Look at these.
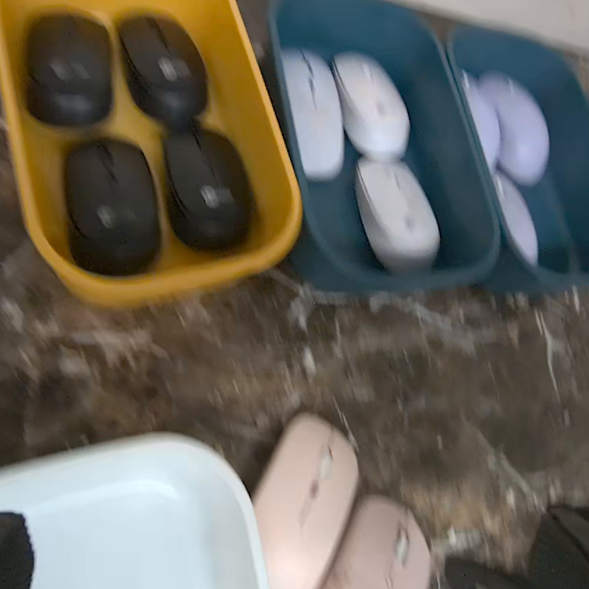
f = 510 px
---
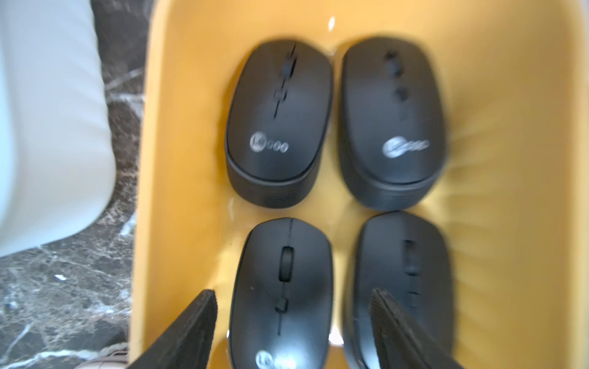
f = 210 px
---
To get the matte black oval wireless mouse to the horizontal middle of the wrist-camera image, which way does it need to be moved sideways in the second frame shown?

left

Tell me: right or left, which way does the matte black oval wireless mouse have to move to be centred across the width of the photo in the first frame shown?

right

